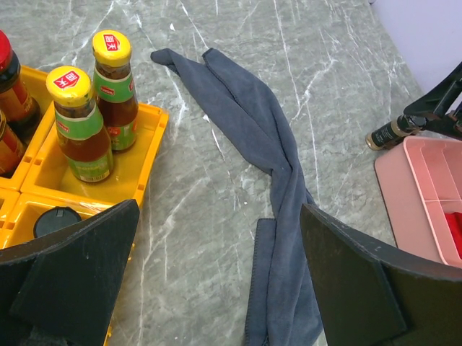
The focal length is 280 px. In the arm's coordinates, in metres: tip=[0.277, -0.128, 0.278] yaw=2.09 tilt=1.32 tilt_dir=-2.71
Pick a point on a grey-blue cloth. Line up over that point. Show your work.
Grey-blue cloth: at (283, 313)
Spot straight below the gripper: (162, 263)
Gap right in the picture: about 0.169 m
Gap up in the picture: about -0.059 m
Picture right, in the arm's axes = (cos(yaw), sin(yaw)) = (cos(2.09), sin(2.09)) = (-0.496, 0.868)
Picture up, in the arm's axes = (-sin(yaw), cos(yaw)) = (-0.868, -0.496)
Move = gap right * picture right + gap up * picture up = 0.169 * (-0.496, 0.868) + (-0.059) * (-0.868, -0.496) = (-0.033, 0.176) m
Goal = tip + move = (0.277, -0.128) + (-0.033, 0.176) = (0.244, 0.048) m
Length of the move = sqrt((-0.033)^2 + 0.176^2) = 0.179 m
Already lined up (within 0.02 m)? 0.179 >= 0.02, so no
